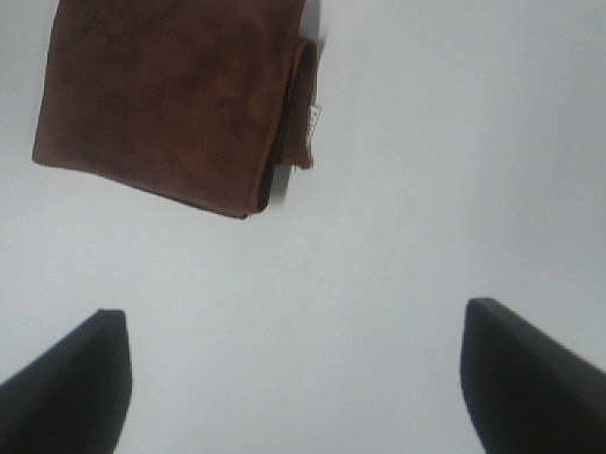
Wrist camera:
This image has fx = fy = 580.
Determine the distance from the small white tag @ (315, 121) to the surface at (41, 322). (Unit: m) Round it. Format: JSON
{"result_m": 0.25}
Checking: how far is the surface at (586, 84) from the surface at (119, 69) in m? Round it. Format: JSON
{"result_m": 0.27}
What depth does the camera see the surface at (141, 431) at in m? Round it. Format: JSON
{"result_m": 0.40}
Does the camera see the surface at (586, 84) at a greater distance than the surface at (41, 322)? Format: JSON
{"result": false}
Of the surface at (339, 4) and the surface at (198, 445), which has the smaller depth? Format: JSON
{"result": "surface at (339, 4)"}
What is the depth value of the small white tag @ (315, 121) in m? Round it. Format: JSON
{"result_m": 0.34}
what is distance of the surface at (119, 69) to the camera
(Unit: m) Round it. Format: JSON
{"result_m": 0.37}
